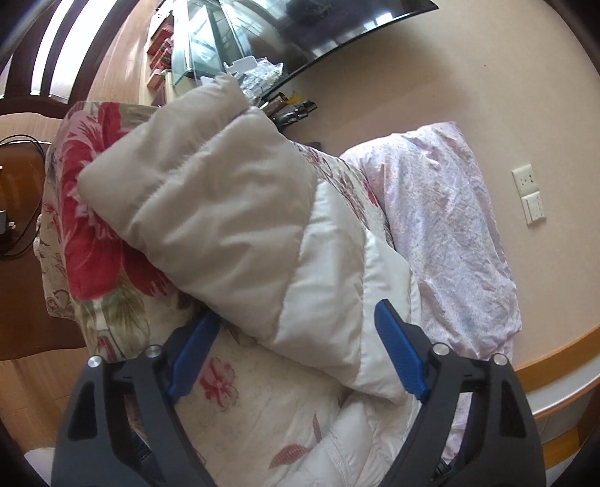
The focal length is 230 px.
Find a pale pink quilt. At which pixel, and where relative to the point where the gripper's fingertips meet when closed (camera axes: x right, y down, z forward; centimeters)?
(450,239), offset (36.3, -4.8, 33.5)

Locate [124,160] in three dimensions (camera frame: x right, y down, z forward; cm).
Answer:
(-8.5, -4.2, 8.3)

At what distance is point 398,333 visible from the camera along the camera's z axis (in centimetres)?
9.0

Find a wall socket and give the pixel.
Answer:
(528, 191)

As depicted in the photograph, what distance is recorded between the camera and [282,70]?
23.75 inches

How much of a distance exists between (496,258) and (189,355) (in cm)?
66.6

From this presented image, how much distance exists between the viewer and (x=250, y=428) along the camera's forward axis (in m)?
0.109

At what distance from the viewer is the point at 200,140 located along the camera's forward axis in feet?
0.364

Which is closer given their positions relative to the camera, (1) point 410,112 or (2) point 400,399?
(2) point 400,399

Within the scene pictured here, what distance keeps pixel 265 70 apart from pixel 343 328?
0.750 meters

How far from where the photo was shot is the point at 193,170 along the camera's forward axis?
0.104 meters

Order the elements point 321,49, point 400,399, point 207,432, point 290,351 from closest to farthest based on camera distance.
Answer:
point 207,432, point 290,351, point 400,399, point 321,49

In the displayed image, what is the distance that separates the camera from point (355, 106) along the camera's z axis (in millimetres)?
660

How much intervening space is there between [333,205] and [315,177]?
0.110 feet

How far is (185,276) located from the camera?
0.325 ft

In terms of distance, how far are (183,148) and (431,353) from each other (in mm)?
149

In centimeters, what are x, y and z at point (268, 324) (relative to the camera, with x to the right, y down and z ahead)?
(-1.8, 4.7, 12.9)

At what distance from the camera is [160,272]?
105 mm

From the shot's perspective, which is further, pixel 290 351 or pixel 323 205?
pixel 323 205

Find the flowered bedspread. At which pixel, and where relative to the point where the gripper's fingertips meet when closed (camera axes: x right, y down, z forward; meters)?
(243, 408), offset (-0.034, 0.065, -0.019)

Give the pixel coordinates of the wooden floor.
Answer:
(39, 390)

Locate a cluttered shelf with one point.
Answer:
[263, 75]
